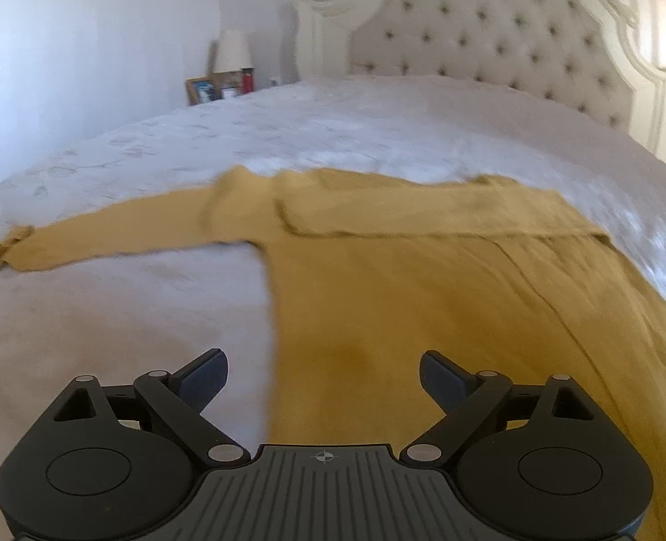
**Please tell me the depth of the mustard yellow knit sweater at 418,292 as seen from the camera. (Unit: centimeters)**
Looks like 21.2 cm.

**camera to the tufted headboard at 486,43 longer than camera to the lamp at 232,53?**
no

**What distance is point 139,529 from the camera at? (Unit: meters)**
The depth is 0.034 m.

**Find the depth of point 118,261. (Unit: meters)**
Looks like 0.226 m.

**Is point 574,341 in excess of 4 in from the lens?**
yes

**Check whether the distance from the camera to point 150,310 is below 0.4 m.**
yes

